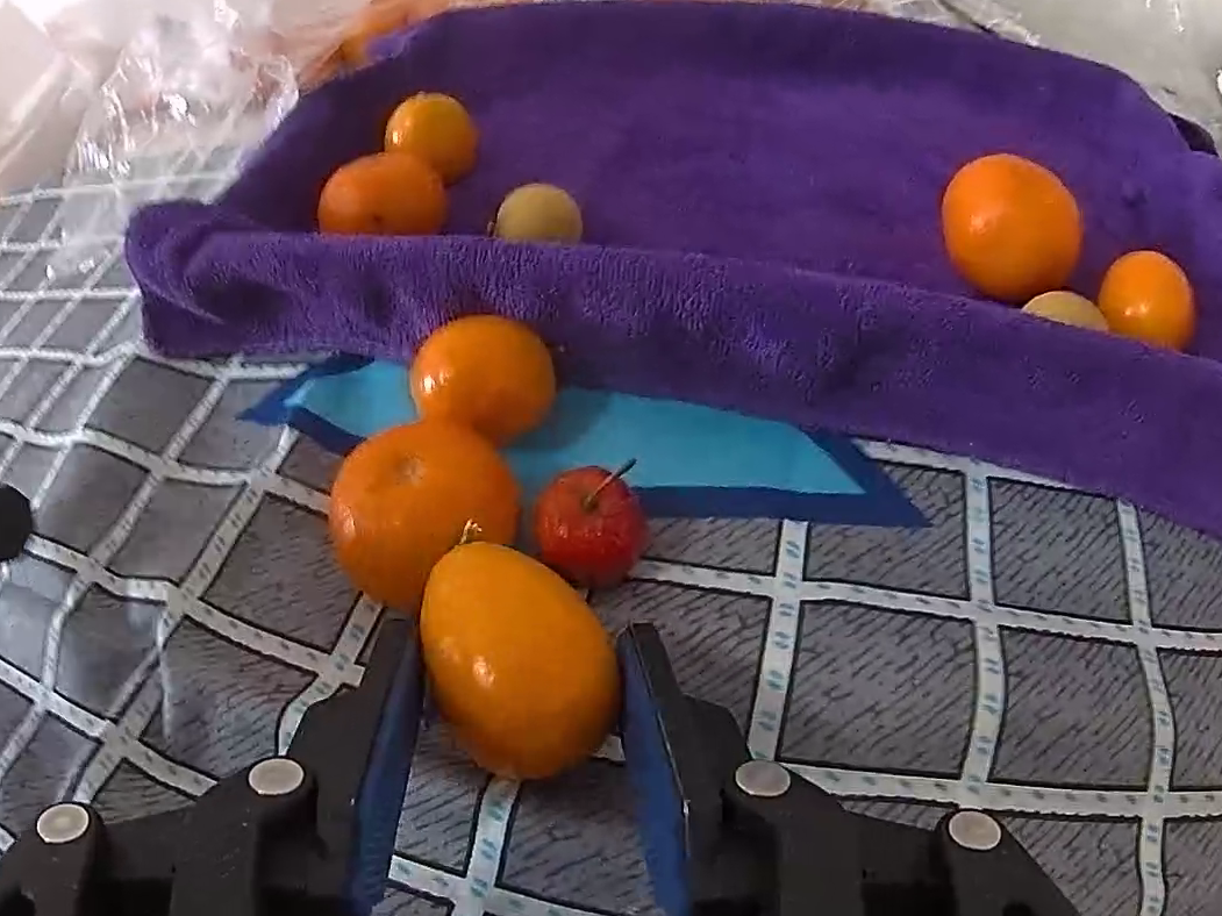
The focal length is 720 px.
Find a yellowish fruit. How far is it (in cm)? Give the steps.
Pixel: (540, 213)
Edge pixels: (497, 210), (580, 214)
Apparent size = √((580 − 497)² + (214 − 210)²) = 83 px
True size ≈ 2.4 cm
Depth = focal length × true size / apparent size = 720 × 2.4 / 83 = 20.8 cm
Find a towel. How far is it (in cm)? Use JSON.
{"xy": [759, 165], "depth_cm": 22.3}
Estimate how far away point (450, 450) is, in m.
0.143
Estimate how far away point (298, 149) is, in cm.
23.4
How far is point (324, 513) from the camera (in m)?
0.169
